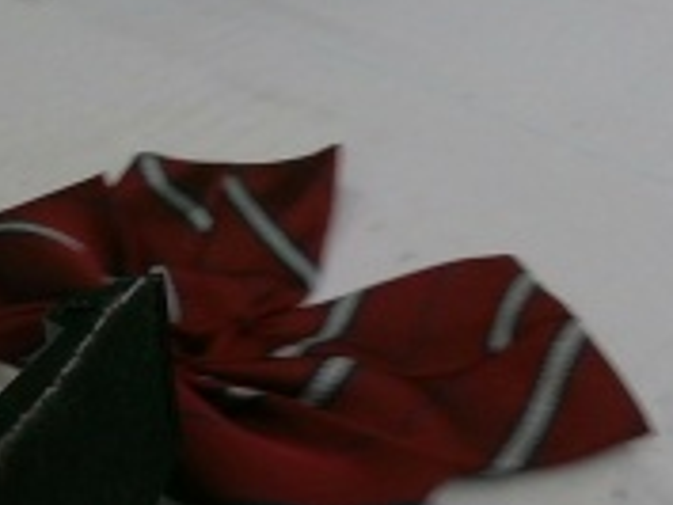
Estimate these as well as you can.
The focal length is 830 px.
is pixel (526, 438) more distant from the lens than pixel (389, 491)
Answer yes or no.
yes
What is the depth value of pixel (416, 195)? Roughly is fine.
0.23 m
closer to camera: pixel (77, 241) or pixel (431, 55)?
pixel (77, 241)
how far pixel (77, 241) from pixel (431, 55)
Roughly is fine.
0.16 m
